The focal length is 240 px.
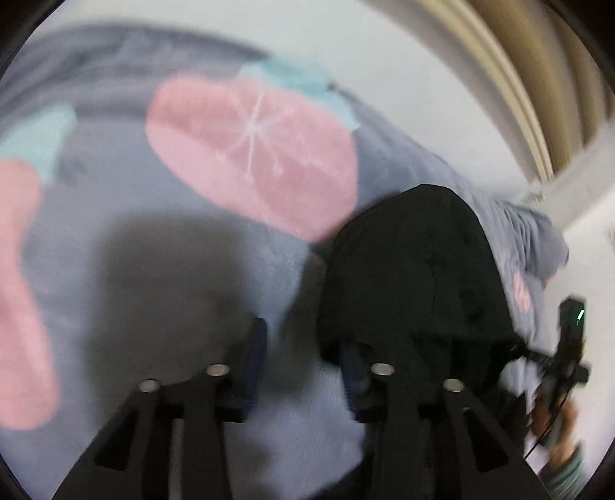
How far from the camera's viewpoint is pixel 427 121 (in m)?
0.323

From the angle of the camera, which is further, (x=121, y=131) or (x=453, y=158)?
(x=453, y=158)

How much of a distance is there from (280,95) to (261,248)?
0.161 metres

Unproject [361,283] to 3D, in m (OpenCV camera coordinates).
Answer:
(0.035, 0.012, 0.139)

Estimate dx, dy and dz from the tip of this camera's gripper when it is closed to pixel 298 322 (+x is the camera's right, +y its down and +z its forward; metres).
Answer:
(-0.002, 0.001, 0.007)

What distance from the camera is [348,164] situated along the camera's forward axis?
0.209m

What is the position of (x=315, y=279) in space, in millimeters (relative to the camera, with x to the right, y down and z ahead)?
(8, 11, 159)

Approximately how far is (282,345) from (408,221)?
0.137m

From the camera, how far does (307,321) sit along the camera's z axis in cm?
14.1

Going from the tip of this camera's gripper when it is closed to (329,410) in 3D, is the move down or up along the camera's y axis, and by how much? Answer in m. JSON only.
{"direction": "down", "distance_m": 0.052}

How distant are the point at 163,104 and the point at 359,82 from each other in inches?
10.55

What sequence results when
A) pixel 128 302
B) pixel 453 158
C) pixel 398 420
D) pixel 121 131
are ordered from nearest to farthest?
1. pixel 398 420
2. pixel 128 302
3. pixel 121 131
4. pixel 453 158

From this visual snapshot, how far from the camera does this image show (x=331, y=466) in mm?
102

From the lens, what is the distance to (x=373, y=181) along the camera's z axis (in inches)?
8.75

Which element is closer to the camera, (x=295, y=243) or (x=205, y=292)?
(x=205, y=292)

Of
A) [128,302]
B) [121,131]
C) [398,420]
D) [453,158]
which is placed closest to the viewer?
[398,420]

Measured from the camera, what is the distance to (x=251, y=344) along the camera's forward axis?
3.70 inches

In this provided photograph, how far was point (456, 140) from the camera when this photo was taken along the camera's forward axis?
355mm

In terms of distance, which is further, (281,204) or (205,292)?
(281,204)

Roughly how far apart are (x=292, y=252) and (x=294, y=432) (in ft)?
0.370

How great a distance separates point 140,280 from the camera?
0.331 ft

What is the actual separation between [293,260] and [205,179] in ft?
0.267

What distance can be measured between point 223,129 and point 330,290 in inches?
5.71

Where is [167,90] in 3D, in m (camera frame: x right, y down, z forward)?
(-0.120, -0.152, 0.143)

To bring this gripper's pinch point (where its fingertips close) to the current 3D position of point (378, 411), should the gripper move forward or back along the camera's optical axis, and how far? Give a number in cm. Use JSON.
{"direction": "back", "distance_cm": 6.4}

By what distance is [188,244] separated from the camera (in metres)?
0.121

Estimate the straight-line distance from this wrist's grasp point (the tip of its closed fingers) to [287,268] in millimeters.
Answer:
38
